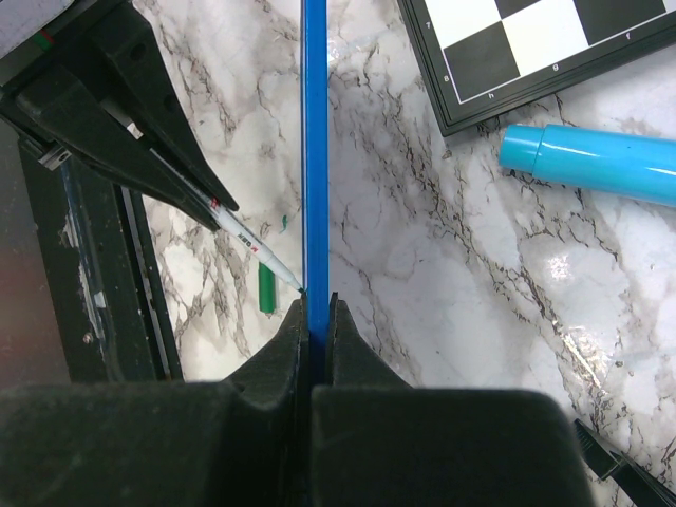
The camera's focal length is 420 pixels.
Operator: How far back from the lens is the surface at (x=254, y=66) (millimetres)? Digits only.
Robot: 329
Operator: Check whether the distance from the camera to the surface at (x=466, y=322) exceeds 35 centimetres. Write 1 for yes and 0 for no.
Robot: 0
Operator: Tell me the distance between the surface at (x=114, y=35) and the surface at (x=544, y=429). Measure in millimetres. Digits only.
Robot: 187
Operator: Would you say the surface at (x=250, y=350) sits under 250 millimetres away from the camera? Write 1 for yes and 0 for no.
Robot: 0
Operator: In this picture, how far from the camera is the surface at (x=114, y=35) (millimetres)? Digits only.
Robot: 156
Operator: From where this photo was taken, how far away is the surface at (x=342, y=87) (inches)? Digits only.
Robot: 11.8
